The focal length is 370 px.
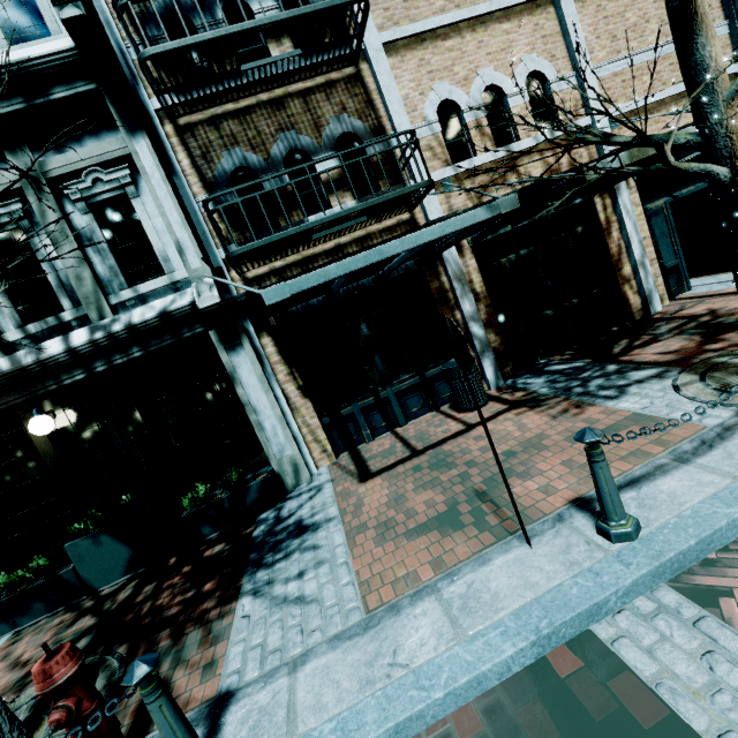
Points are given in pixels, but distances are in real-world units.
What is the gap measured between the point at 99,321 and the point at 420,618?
608 cm

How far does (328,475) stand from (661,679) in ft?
16.1

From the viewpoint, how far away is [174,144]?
6.07m

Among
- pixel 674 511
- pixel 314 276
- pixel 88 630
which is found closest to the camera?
pixel 674 511

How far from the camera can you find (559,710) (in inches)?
80.5

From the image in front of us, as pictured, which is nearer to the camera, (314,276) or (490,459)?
(314,276)

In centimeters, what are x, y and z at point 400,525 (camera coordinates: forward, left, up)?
(413, -35, -175)

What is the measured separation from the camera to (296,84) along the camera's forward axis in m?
6.38

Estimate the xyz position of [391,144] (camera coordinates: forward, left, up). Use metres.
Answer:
(6.74, -0.41, 4.10)

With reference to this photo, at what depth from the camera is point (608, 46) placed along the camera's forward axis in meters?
7.46

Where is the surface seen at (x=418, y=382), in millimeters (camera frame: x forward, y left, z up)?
(7305, -970, -263)

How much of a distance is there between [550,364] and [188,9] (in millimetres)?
8770

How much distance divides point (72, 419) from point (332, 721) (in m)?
5.98

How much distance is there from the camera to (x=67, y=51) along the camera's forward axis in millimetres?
5152

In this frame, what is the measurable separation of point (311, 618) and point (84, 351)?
511 cm

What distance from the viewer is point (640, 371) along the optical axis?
540 cm

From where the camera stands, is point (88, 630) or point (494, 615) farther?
point (88, 630)

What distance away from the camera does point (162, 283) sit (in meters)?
6.01

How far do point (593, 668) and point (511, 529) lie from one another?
1235mm

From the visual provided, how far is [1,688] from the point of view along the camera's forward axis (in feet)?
13.7

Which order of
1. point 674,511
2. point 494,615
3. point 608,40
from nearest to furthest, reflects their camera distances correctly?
point 494,615 → point 674,511 → point 608,40

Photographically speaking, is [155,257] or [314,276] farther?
[155,257]

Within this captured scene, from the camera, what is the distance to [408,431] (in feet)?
22.7
